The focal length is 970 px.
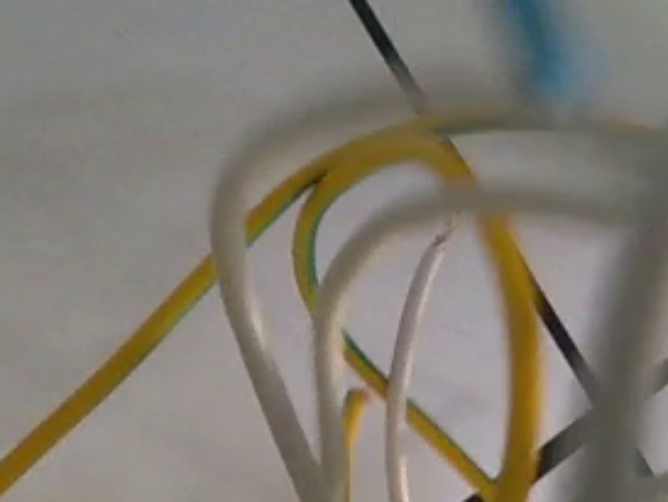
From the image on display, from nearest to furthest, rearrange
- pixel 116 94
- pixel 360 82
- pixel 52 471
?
pixel 52 471, pixel 116 94, pixel 360 82

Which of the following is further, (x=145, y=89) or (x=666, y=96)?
(x=666, y=96)

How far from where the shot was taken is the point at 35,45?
0.136 m

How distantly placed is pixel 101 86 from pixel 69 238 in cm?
2.4

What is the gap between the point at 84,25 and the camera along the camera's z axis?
14.1 cm

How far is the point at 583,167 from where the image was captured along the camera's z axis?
18.3 centimetres

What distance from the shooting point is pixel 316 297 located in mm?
134

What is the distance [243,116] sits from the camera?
0.148 meters

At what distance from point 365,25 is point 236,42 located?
2.7 cm

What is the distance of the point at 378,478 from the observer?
13.0 centimetres

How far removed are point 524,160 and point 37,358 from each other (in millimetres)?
94

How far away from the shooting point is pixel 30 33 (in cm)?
13.7

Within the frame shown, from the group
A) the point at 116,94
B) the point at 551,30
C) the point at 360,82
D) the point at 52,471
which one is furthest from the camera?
the point at 551,30

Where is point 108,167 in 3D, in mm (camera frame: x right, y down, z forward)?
(-29, -11, 133)

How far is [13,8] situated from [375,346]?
0.218ft

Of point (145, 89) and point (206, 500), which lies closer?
point (206, 500)

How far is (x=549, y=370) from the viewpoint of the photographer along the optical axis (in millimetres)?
154

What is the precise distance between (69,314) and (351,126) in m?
0.056

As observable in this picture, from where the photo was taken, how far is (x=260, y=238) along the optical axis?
0.139 metres

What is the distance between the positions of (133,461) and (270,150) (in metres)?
0.051

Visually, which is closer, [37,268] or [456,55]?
[37,268]

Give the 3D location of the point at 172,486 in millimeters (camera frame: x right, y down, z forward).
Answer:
(-19, 28, 117)

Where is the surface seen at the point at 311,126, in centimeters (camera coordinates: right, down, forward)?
(-0.3, -1.9, 15.2)
